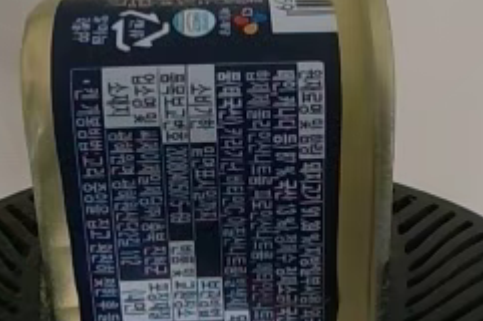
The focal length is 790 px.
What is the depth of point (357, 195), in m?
0.102
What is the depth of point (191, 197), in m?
0.101
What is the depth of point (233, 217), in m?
0.102
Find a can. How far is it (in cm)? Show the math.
Location: (209, 121)
Edge pixels: (44, 261), (388, 236)
Size in pixels = √((388 - 44)² + (261 - 236)²) = 345 px
Real size ≈ 4.5 cm
Distance = focal length · real size / size in pixels = 790 · 4.5 / 345 = 10.3 cm
